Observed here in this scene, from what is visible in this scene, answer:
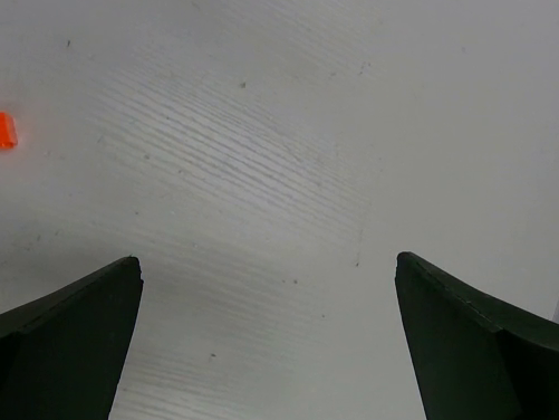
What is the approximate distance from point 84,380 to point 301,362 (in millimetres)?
170

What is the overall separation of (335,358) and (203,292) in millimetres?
92

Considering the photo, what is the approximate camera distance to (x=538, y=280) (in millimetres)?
325

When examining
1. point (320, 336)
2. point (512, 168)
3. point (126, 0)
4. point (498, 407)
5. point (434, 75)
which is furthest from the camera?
point (512, 168)

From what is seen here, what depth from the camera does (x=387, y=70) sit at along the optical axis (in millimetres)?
270

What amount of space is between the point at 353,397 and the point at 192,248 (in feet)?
0.45

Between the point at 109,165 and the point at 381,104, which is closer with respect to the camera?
the point at 109,165

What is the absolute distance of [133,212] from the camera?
8.74 inches

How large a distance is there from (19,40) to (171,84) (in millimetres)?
70

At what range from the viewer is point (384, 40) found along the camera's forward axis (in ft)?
0.88

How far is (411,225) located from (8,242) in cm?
22.4

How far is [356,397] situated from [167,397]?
0.12 metres

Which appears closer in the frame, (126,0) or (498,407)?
(498,407)

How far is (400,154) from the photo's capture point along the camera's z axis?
27.6 centimetres

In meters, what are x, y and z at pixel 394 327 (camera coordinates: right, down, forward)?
(0.073, 0.075, 0.280)

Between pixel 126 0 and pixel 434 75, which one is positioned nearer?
pixel 126 0

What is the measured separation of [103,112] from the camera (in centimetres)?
21.5

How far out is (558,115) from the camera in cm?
32.5

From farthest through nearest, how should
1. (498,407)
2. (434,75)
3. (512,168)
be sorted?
1. (512,168)
2. (434,75)
3. (498,407)

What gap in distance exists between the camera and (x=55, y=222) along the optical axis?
0.21m

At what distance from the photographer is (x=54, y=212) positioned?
209mm

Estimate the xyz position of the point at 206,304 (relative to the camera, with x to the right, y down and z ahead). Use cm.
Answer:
(-3.9, 5.1, 23.7)

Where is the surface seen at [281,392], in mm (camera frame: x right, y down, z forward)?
(1, 106, 255)
